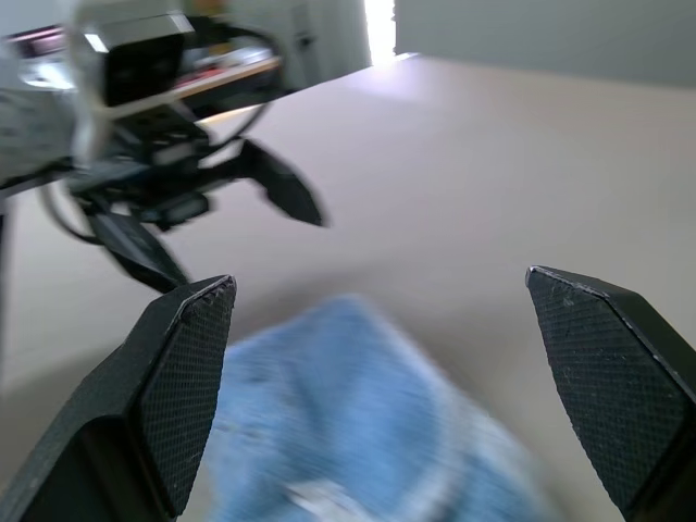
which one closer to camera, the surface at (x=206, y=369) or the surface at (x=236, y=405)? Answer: the surface at (x=206, y=369)
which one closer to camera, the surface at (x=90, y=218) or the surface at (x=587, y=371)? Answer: the surface at (x=587, y=371)
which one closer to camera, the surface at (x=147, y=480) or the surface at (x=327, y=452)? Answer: the surface at (x=147, y=480)
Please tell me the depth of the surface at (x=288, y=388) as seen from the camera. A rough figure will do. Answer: approx. 23 cm
